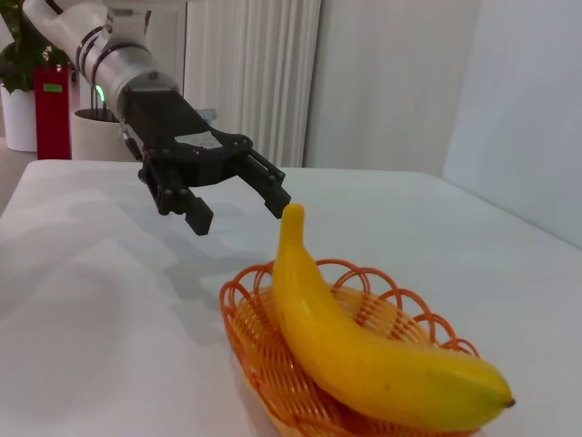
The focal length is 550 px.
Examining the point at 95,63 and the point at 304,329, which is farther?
the point at 95,63

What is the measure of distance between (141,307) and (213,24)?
1.298m

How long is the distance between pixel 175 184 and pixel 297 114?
134.5cm

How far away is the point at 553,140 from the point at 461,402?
0.513m

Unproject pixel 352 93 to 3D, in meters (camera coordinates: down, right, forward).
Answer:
(-0.328, 0.144, 1.432)

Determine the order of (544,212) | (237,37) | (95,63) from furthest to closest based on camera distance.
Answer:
(237,37) > (544,212) > (95,63)

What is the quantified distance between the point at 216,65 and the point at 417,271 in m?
1.228

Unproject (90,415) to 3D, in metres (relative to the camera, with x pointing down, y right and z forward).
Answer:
(0.099, -0.104, 0.280)

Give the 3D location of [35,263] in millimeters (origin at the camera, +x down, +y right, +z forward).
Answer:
(35, -206, 437)

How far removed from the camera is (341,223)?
611 millimetres

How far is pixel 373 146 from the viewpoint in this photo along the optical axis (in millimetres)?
1321

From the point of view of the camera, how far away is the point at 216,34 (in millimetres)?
1544

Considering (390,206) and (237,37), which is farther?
(237,37)

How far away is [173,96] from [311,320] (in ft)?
0.802

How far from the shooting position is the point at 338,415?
29.1cm

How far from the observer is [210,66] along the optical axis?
157.8cm

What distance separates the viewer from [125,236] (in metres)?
0.511

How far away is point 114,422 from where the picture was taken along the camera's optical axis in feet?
0.909

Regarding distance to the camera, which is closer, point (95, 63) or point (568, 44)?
point (95, 63)

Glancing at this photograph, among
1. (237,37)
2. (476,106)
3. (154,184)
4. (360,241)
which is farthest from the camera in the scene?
(237,37)

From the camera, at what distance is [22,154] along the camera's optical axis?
2994 millimetres

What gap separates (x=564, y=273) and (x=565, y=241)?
0.114 m

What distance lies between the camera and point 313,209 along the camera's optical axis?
648 millimetres
